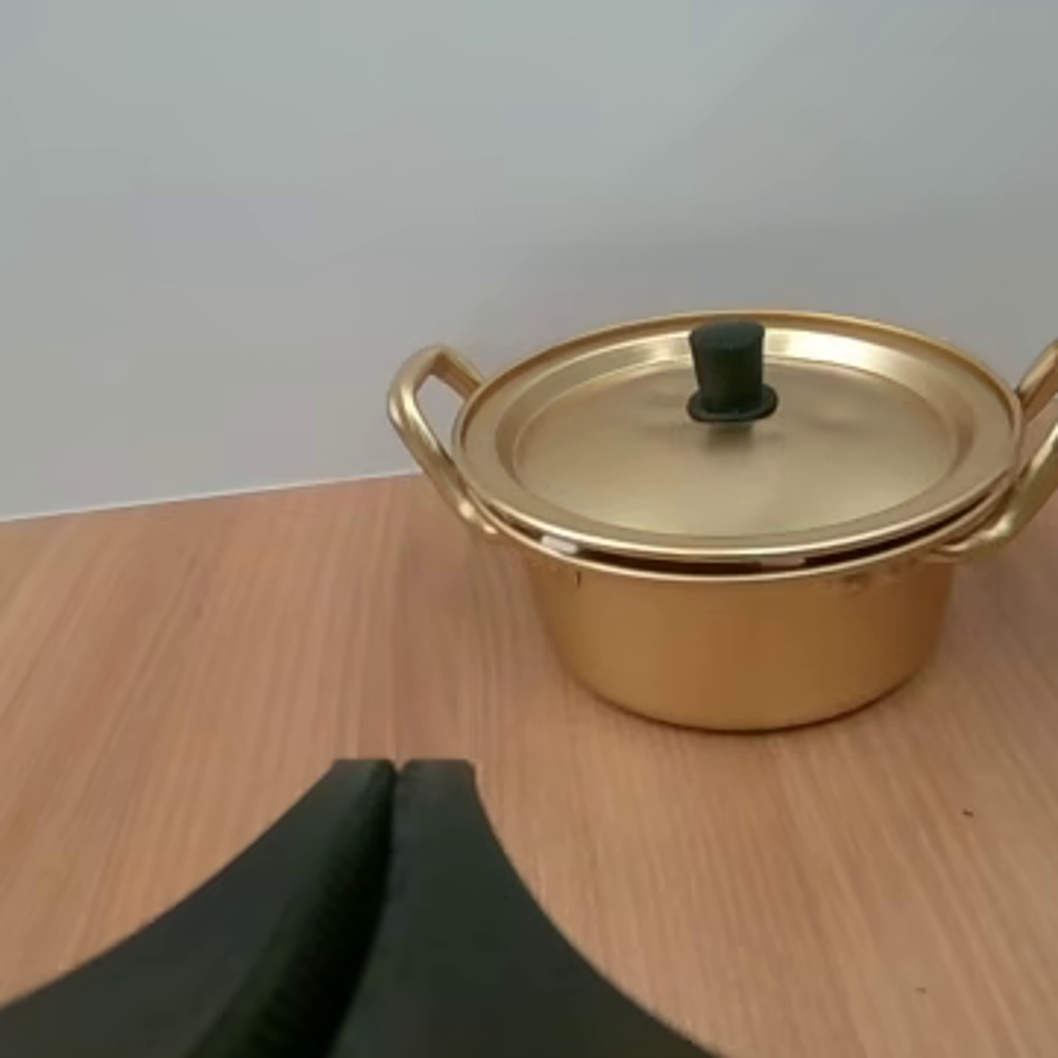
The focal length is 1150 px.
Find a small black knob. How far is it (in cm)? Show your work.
Pixel: (731, 373)
Edge pixels: (732, 320), (732, 423)
Span in the image = 423 - 320 = 103 px
Real span: about 3.0 cm
Distance from the camera = focal length * real span / span in the image = 1150 * 3.0 / 103 = 33.5 cm
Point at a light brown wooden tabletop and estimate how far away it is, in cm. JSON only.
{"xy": [7, 701], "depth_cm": 38.7}
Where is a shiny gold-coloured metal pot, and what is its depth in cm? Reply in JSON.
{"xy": [740, 640], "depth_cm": 30.2}
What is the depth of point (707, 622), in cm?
30.0
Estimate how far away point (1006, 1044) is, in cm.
23.8
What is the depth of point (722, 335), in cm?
33.3
